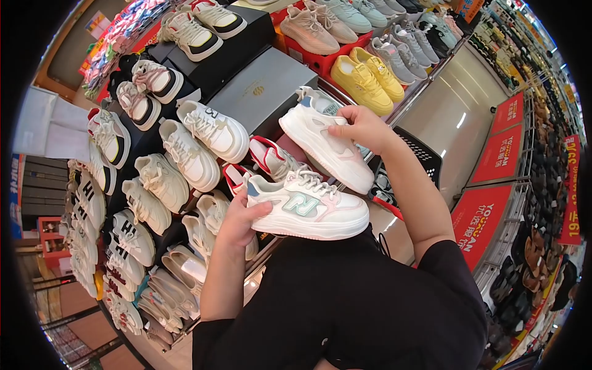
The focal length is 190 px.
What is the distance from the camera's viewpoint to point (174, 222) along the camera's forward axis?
513 millimetres

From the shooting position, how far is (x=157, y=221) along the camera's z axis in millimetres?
420

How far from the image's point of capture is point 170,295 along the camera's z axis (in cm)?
54.2

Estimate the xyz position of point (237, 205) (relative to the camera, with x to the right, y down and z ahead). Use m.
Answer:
(-0.122, 0.023, 0.346)

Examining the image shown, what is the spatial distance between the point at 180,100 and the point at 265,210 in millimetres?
425

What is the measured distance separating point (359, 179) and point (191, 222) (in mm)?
522

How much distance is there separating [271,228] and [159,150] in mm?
497

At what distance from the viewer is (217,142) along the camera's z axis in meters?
0.424

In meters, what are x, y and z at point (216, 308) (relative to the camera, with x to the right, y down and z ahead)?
(-0.175, 0.239, 0.310)

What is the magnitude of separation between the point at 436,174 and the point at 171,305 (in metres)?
1.496

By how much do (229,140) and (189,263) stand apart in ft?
1.394

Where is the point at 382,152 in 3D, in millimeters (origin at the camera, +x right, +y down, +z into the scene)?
(152, -76, 326)

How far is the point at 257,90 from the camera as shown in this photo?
1.616 ft

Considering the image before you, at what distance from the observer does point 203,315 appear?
1.025ft

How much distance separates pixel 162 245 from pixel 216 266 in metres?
0.345

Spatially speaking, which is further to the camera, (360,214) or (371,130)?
(360,214)

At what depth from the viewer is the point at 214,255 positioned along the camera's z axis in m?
0.327

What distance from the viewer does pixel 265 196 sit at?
0.327m

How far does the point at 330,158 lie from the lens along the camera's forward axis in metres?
0.359
